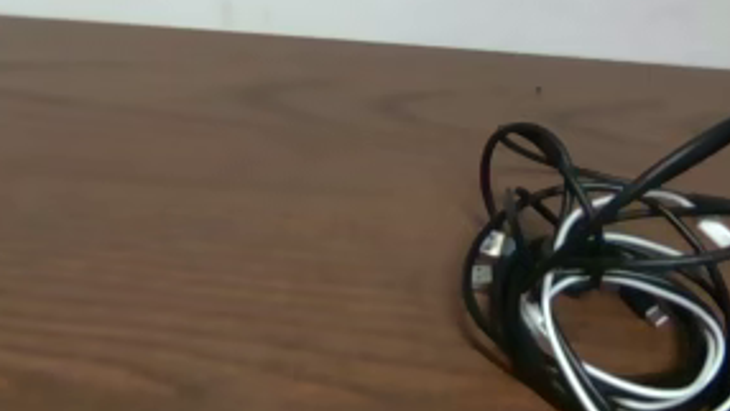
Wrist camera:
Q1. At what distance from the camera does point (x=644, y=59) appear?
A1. Approx. 24.6 inches

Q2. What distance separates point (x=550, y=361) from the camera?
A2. Approx. 12.9 inches

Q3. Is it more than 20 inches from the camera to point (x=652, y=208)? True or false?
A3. False

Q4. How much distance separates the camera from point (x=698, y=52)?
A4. Approx. 24.5 inches

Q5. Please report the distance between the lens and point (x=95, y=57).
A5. Approx. 21.8 inches

